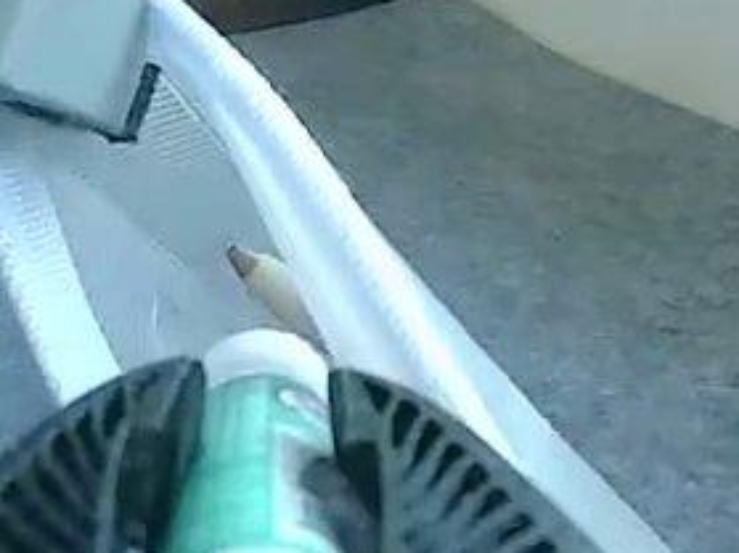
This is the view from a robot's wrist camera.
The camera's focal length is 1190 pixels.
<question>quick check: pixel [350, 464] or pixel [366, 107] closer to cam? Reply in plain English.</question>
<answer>Should be pixel [350, 464].</answer>
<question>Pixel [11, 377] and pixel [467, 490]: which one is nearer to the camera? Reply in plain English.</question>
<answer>Pixel [467, 490] is in front.</answer>
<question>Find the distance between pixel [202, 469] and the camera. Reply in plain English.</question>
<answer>It's about 12.1 cm away.</answer>
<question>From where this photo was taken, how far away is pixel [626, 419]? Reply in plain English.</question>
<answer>The depth is 37.9 cm.</answer>
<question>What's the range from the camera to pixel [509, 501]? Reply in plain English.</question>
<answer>Its depth is about 10.7 cm.</answer>
